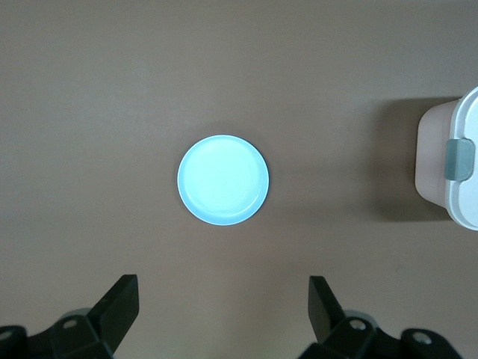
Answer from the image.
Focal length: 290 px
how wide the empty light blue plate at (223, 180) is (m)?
About 0.188 m
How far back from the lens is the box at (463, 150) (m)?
About 0.443 m
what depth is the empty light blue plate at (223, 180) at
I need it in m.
About 0.605 m
